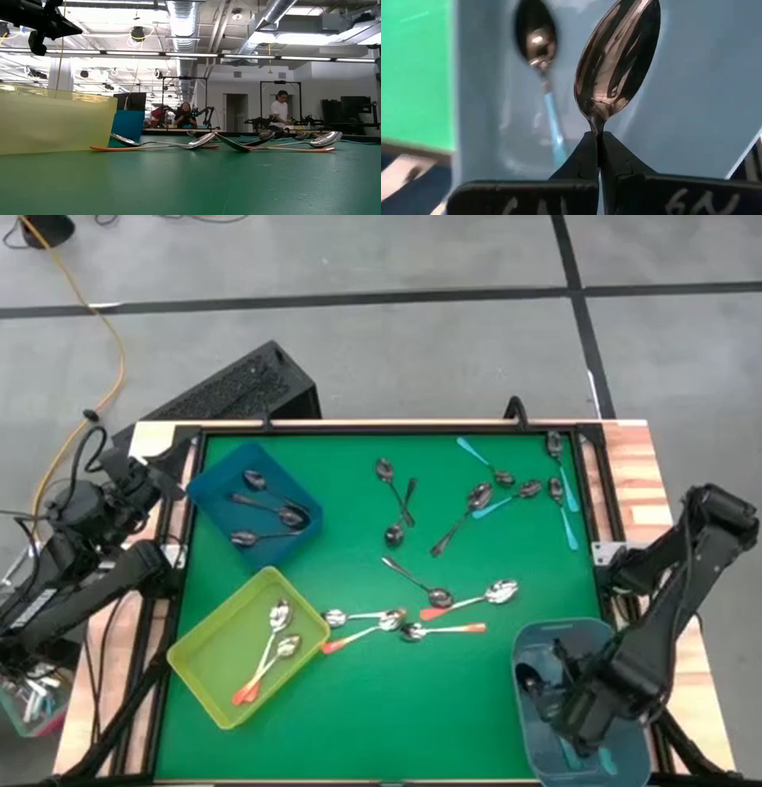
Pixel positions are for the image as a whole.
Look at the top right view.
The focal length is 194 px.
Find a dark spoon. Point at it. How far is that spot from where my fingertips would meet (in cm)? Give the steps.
Where the fingertips would meet: at (591, 141), depth: about 10.9 cm
Dark spoon: at (618, 56), depth: about 9.4 cm
Ahead = object depth - fingertip depth = 9.4 - 10.9 = -1.5 cm
Right of the fingertips: about 1.2 cm
Down from the fingertips: about -4.3 cm
Straight-line distance = sqrt(ahead^2 + right^2 + down^2) = sqrt((-1.5)^2 + 1.2^2 + (-4.3)^2) = 4.7 cm
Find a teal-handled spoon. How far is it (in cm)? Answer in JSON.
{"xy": [537, 41], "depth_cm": 18.5}
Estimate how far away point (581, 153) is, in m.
0.078
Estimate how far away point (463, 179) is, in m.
0.165
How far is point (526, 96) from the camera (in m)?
0.215
